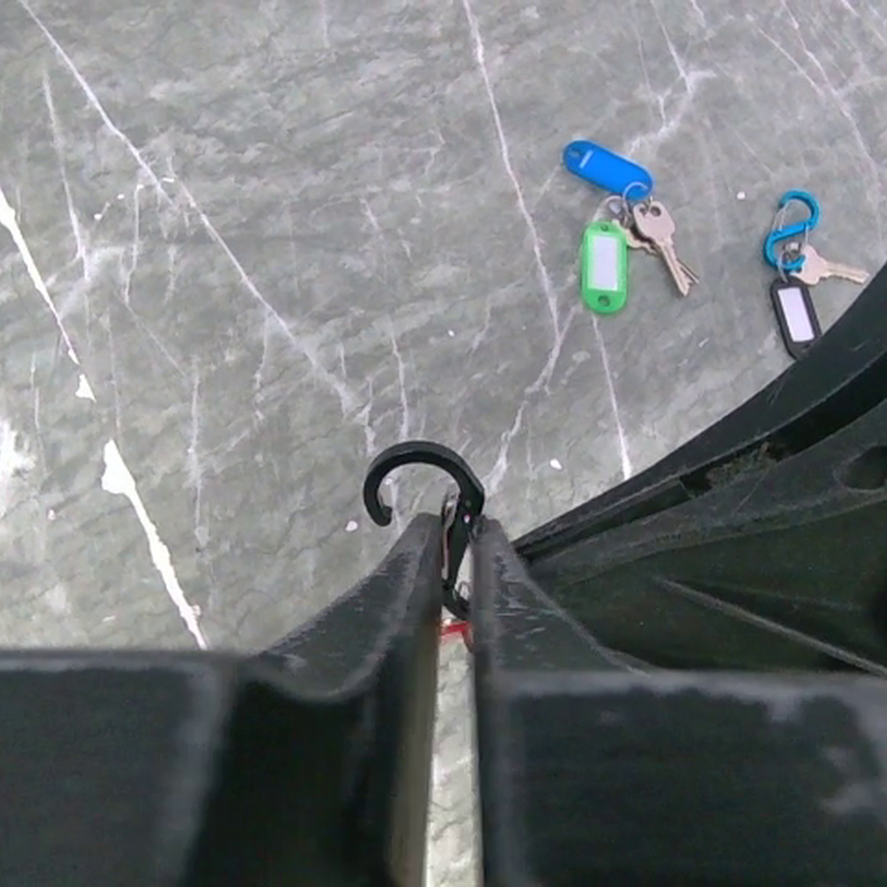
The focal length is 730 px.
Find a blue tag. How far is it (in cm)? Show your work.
Position in the image: (590, 161)
Opposite edges: (564, 148), (650, 191)
Size in pixels = √((650 − 564)² + (191 − 148)²) = 96 px
Actual size ≈ 4.9 cm
Distance from the camera = focal length × actual size / size in pixels = 730 × 4.9 / 96 = 37.3 cm
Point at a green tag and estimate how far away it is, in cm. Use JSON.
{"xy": [607, 267], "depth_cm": 35.3}
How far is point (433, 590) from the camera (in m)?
0.104
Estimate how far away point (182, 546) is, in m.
0.277
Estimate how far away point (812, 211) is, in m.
0.394
